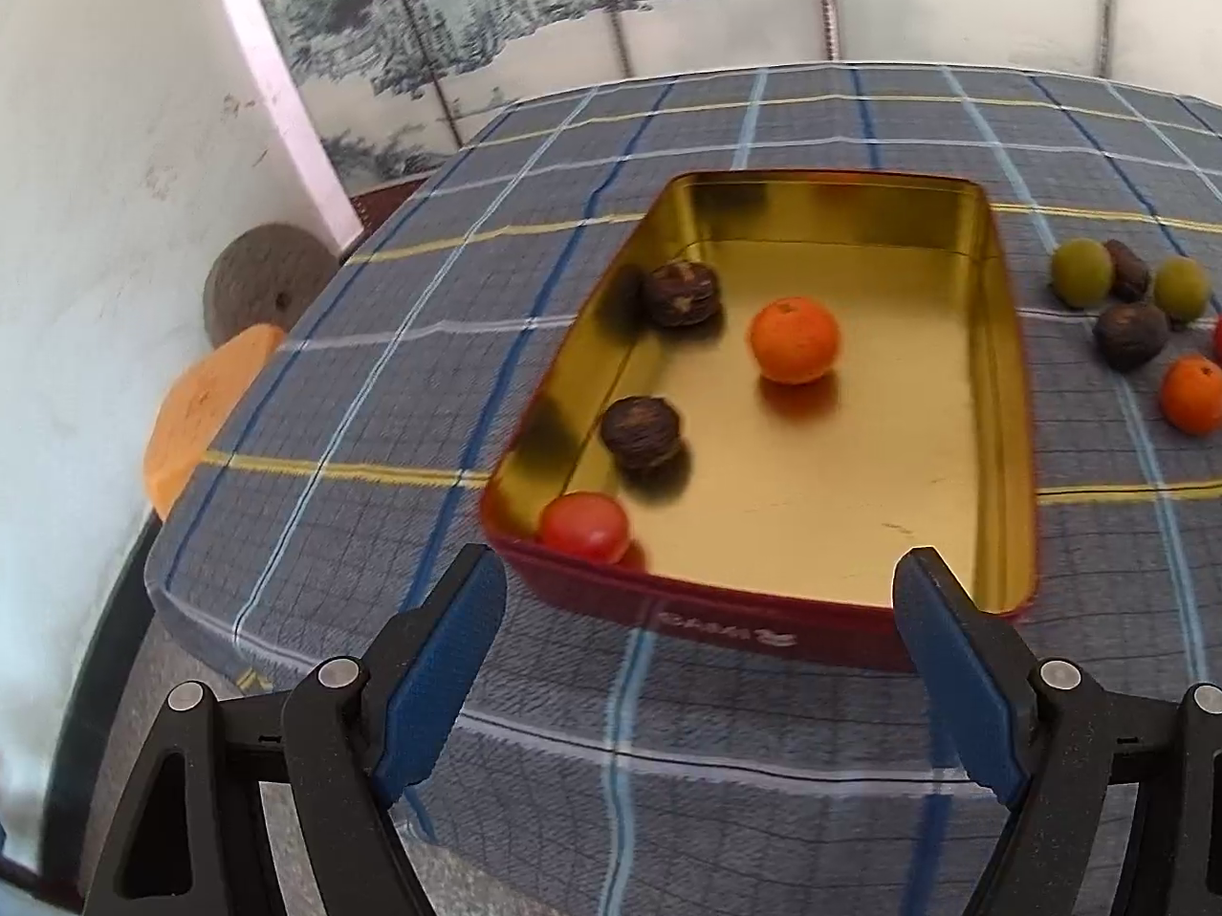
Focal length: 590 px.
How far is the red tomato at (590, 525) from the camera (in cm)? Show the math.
True span: about 3.3 cm
Edges: (542, 512), (632, 538)
Span in pixels = sqrt((632 - 542)^2 + (538 - 512)^2) = 94 px
Distance = focal length * true span / span in pixels = 590 * 3.3 / 94 = 20.7 cm
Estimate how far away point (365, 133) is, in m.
1.341
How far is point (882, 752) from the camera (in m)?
0.151
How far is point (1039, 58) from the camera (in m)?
0.767
